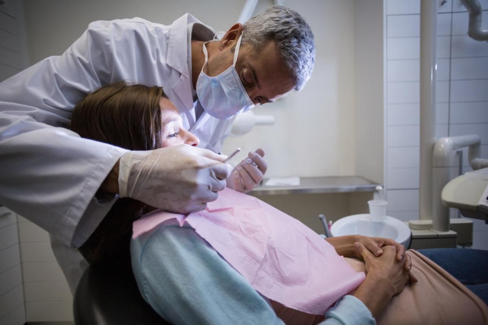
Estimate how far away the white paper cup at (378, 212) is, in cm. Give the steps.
Opposite edges: (377, 199), (377, 222)
Actual size ≈ 11.8 cm
Size in pixels = 222 - 199 = 23 px
Focal length ≈ 270 px
Depth = focal length × actual size / size in pixels = 270 × 11.8 / 23 = 138.5 cm
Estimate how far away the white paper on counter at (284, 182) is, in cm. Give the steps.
Opposite edges: (264, 182), (300, 181)
Actual size ≈ 28.5 cm
Size in pixels = √((300 - 264)² + (182 - 181)²) = 36 px
Depth = focal length × actual size / size in pixels = 270 × 28.5 / 36 = 213.8 cm
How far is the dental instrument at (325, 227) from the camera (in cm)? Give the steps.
Opposite edges: (321, 214), (330, 237)
Actual size ≈ 12.0 cm
Size in pixels = √((330 - 321)² + (237 - 214)²) = 25 px
Depth = focal length × actual size / size in pixels = 270 × 12.0 / 25 = 129.6 cm
